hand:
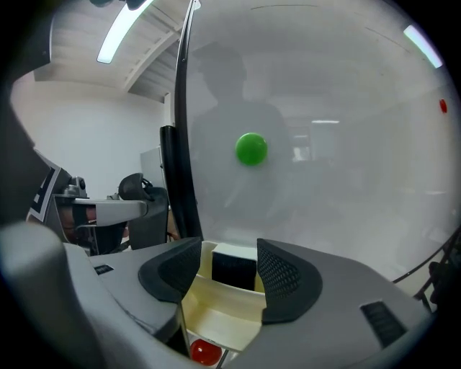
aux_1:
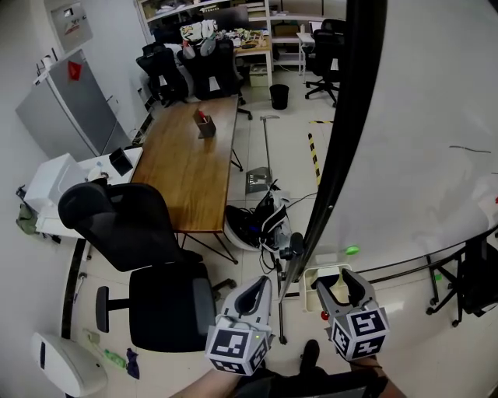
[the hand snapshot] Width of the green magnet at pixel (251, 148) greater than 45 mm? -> no
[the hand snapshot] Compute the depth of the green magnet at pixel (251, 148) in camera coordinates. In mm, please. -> In camera coordinates, the green magnet at pixel (251, 148) has a depth of 104 mm.
